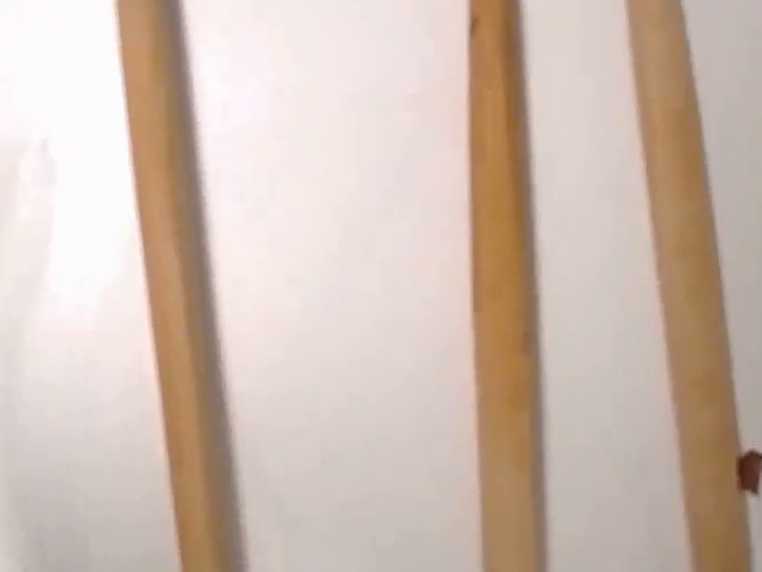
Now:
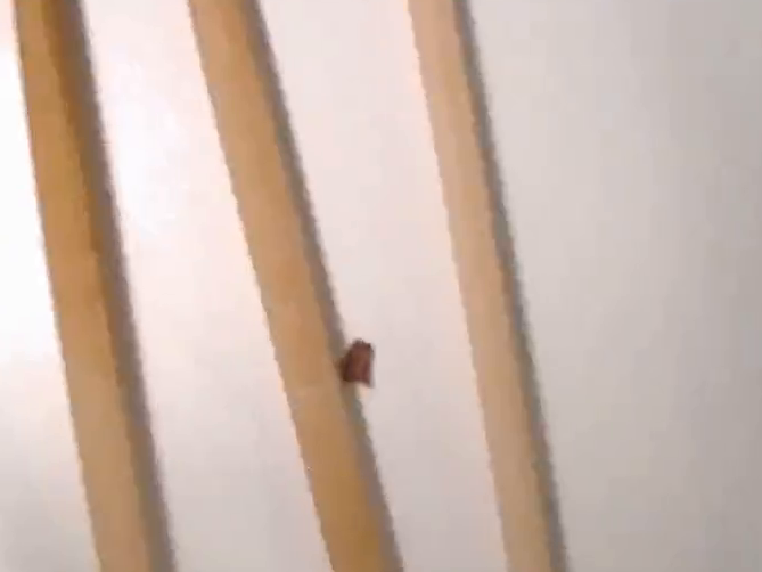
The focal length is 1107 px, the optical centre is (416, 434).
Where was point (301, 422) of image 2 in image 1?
[695, 521]
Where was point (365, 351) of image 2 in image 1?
[756, 460]
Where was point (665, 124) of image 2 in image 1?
out of view
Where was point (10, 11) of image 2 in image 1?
[458, 102]
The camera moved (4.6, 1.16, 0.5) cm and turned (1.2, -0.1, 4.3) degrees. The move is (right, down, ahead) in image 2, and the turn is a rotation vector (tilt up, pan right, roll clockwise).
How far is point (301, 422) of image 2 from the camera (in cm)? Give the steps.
Same point in image 1: (695, 521)
Lens distortion: small
Without the rotation = (695, 521) rotated by (-1.2, 0.1, -4.3) degrees = (704, 523)
Disparity in x = 704 - 301 = 403 px
Pixels from centre = 704 - 416 = 288 px
Depth = (focal length · move right - pixels from centre · move ahead) / disparity = (1107 · 4.6 - 288 · 0.5) / 403 = (5092.2 - 144) / 403 = 4948.2 / 403 = 12.3 cm
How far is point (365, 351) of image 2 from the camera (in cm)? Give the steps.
Same point in image 1: (756, 460)
Lens distortion: small
Without the rotation = (756, 460) rotated by (-1.2, 0.1, -4.3) degrees = (760, 458)
Disparity in x = 760 - 365 = 395 px
Pixels from centre = 760 - 416 = 344 px
Depth = (focal length · move right - pixels from centre · move ahead) / disparity = (1107 · 4.6 - 344 · 0.5) / 395 = (5092.2 - 172) / 395 = 4920.2 / 395 = 12.5 cm
